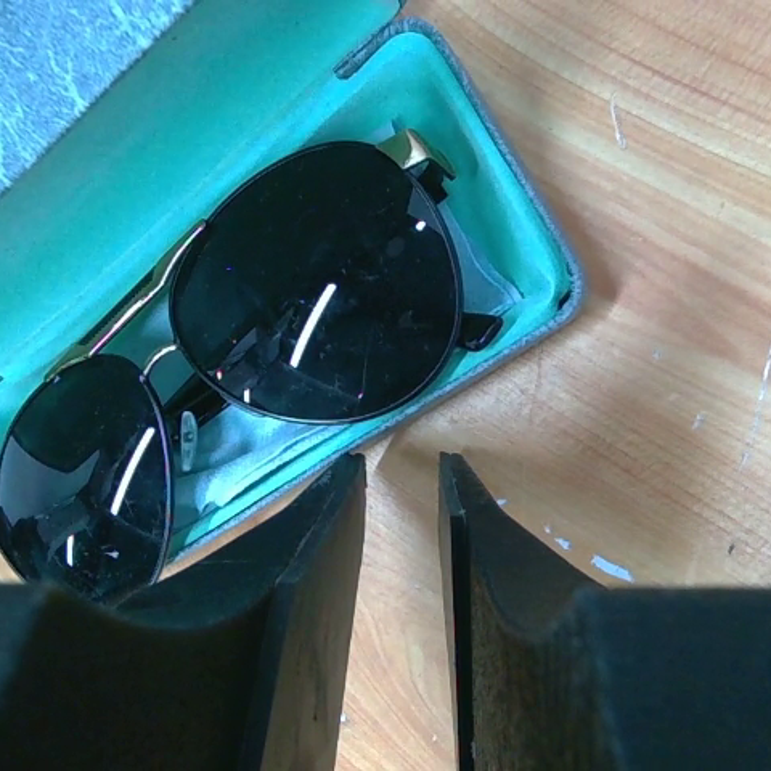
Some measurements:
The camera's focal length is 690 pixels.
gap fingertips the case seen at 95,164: 8.2 centimeters
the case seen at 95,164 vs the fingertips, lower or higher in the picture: higher
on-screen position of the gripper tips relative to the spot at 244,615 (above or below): above
